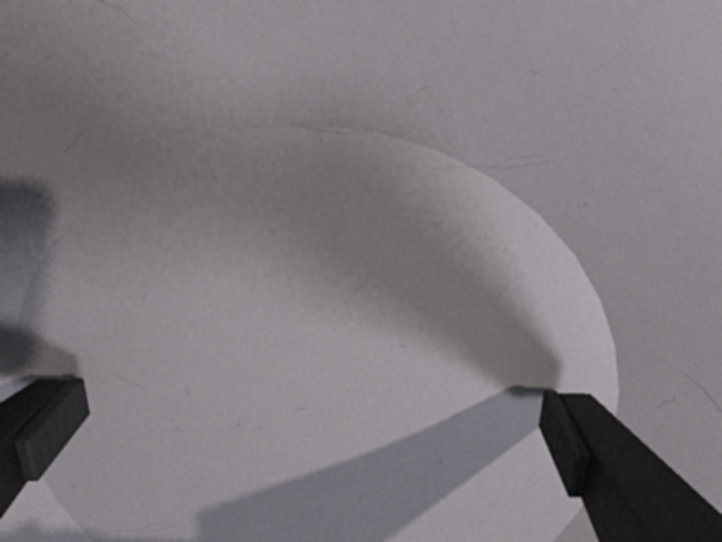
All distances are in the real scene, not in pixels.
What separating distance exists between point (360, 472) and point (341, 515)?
0.49 inches

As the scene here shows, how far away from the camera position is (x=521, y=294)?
99 millimetres

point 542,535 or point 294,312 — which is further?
point 542,535

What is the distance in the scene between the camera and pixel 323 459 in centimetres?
11.4

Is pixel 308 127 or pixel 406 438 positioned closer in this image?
pixel 308 127

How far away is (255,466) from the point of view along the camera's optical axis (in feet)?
0.378

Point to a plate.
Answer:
[356,259]

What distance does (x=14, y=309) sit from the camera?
10.2 centimetres

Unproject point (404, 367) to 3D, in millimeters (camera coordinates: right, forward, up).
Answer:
(8, 106, -18)

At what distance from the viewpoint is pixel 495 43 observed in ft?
0.254

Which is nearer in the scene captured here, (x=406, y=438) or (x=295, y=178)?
(x=295, y=178)

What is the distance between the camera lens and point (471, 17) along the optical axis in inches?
2.98

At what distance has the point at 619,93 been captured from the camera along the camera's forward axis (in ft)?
0.259

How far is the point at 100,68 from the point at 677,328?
0.099 m

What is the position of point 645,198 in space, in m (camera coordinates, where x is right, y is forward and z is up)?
(0.043, 0.087, 0.011)

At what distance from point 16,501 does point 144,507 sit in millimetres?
25

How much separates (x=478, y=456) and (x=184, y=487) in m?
0.060

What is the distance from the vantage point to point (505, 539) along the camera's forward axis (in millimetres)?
122
